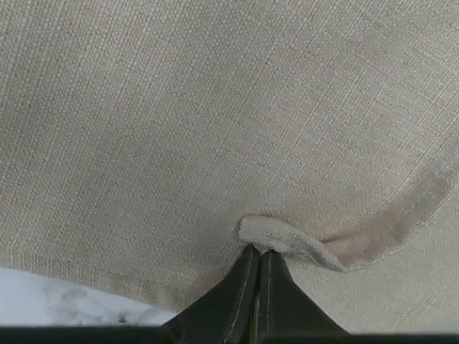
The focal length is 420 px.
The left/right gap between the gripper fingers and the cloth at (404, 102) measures 4 cm to the right.
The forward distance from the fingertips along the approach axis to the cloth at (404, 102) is 3 cm.
